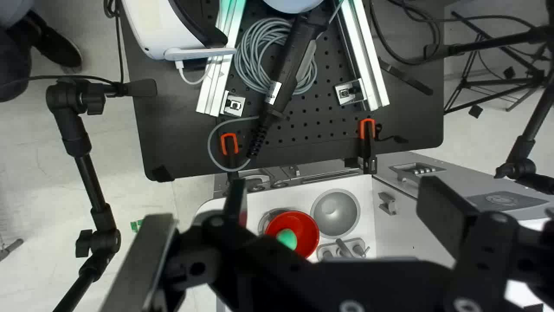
Seen from the camera, of the red bowl at (306,230) and point (348,93) the further one is the red bowl at (306,230).
In this image, the depth of the table at (173,138) is roughly 581 millimeters.
As the crow flies, point (267,164) to the table at (173,138) is 181 millimeters.
The depth of point (489,161) is 1724 millimeters.
Of point (73,121) and point (267,164), the one with the larger depth is point (267,164).
Along the camera's viewing axis, point (39,183) is 1265 millimeters out.
